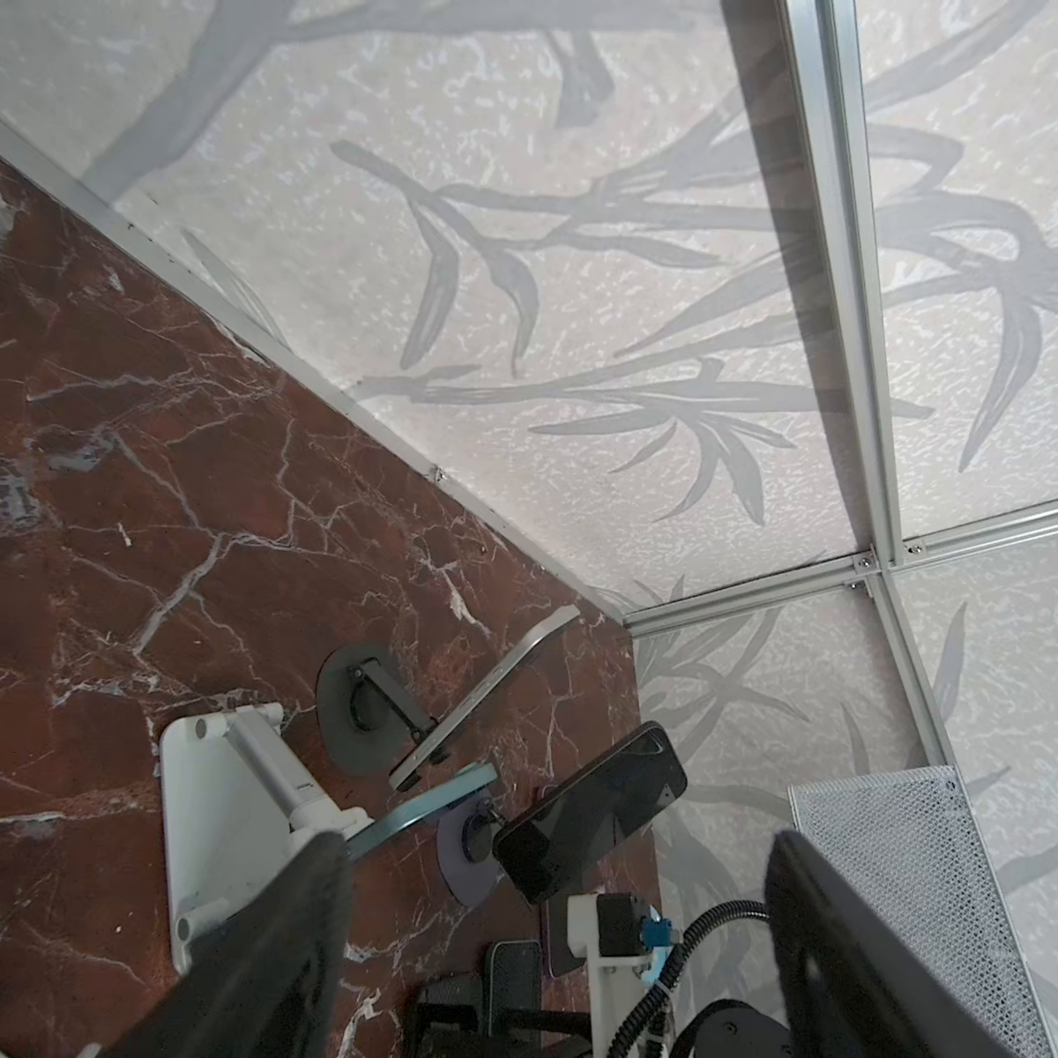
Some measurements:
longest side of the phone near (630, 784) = 15 centimeters
